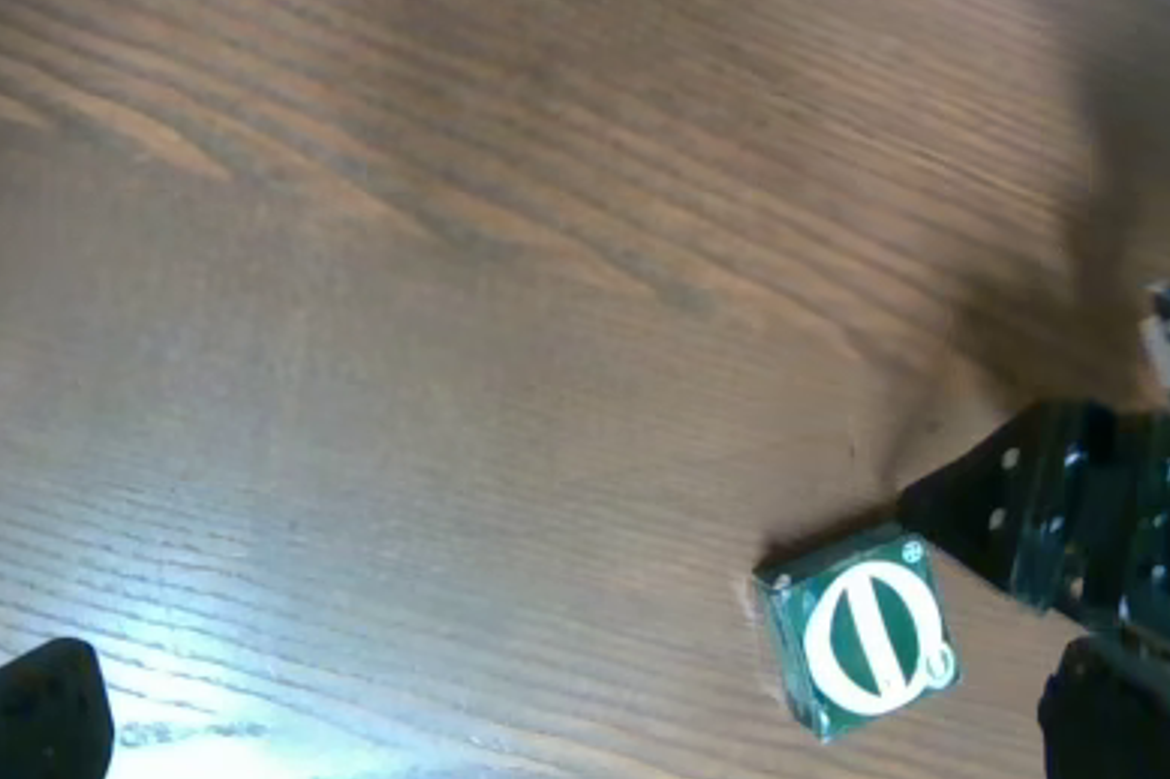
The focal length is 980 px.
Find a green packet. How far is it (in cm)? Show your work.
Pixel: (849, 594)
Opposite edges: (834, 542), (882, 713)
Size in the image = √((882 − 834)² + (713 − 542)²) = 178 px
True size ≈ 6.5 cm
Depth = focal length × true size ÷ size in the image = 980 × 6.5 ÷ 178 = 35.8 cm
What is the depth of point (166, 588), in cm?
33.4
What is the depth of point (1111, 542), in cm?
28.7
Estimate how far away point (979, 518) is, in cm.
32.3
